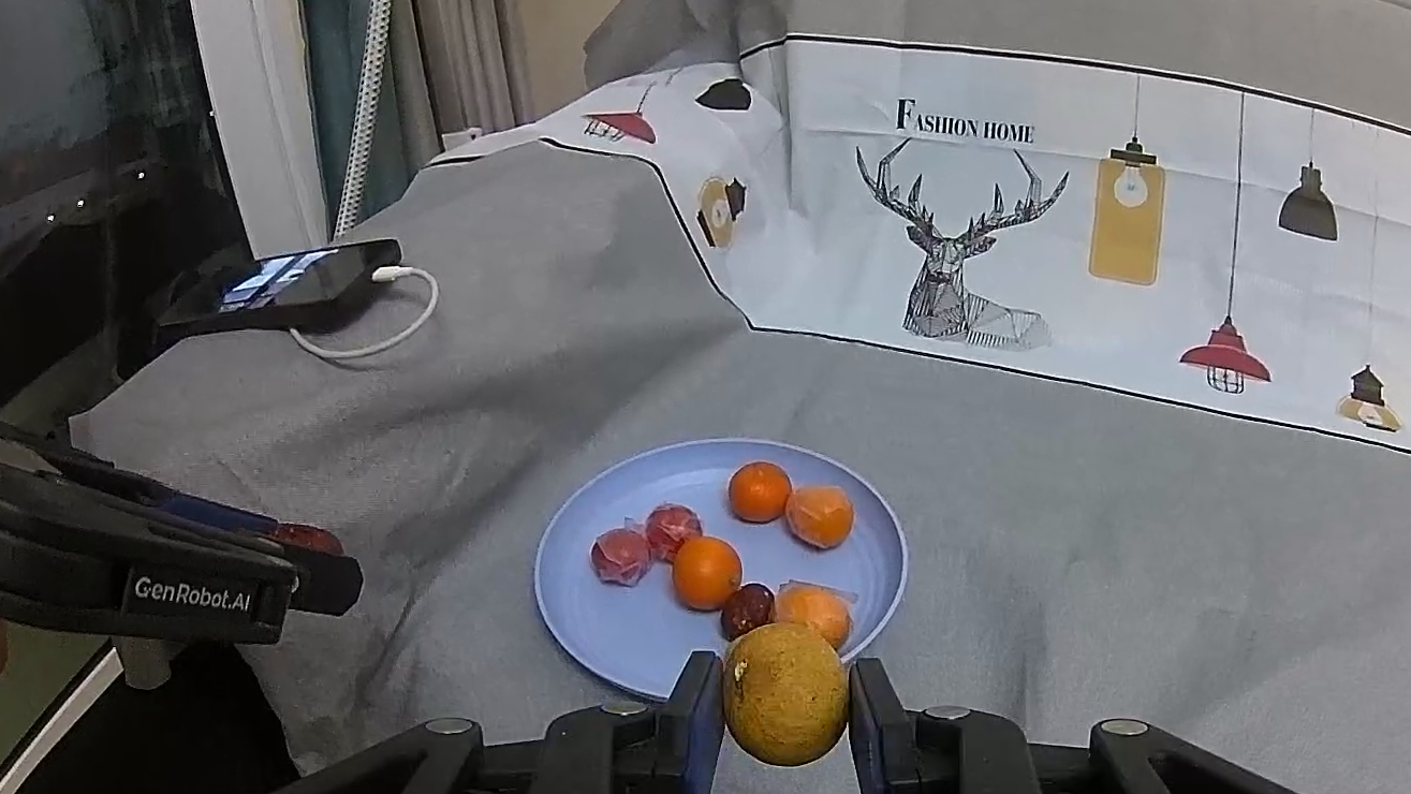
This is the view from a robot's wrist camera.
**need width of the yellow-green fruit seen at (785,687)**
2.0 cm.

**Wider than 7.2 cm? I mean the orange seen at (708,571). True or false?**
False.

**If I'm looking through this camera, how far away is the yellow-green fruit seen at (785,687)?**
12.4 cm.

